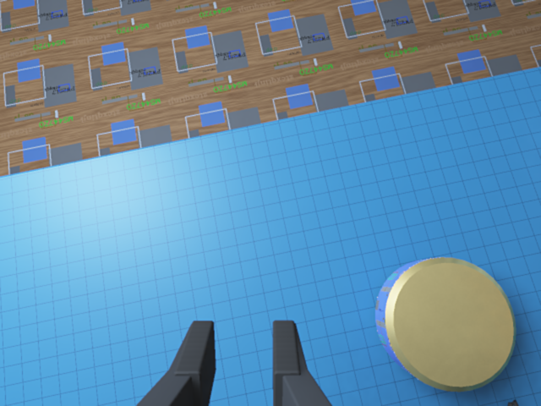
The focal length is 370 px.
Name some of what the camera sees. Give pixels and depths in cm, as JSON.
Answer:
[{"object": "can", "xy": [446, 323], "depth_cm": 23.9}]

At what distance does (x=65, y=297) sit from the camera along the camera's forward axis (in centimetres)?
28.3

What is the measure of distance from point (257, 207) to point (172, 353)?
0.416 feet

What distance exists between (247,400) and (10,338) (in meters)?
0.18

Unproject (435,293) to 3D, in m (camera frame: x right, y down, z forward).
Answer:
(0.109, 0.060, 0.243)

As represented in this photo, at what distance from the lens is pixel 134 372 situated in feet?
0.89

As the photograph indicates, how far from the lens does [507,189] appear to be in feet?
0.96

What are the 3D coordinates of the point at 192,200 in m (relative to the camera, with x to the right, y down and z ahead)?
(-0.063, -0.002, 0.297)

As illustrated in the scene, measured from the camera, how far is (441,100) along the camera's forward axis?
31.0 cm

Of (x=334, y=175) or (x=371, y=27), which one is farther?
(x=371, y=27)

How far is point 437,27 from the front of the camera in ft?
4.13

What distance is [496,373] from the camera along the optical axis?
233 millimetres

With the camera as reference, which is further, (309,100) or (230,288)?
(309,100)

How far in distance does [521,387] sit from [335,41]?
47.51 inches

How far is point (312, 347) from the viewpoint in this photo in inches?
10.67

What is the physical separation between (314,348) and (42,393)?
7.95 inches

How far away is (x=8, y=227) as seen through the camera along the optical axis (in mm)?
296

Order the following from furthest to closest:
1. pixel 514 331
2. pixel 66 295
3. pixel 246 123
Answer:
pixel 246 123
pixel 66 295
pixel 514 331
